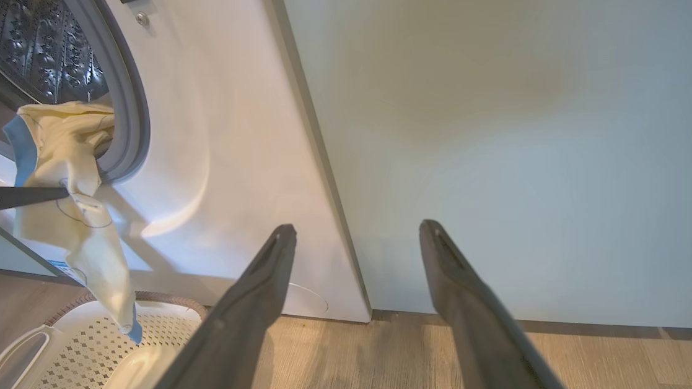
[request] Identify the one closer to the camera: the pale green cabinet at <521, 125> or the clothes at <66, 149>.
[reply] The pale green cabinet.
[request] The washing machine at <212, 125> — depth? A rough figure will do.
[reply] 24 centimeters.
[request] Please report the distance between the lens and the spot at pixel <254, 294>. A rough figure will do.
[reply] 8 centimeters.
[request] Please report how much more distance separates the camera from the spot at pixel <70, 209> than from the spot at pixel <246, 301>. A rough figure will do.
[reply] 24 centimeters.
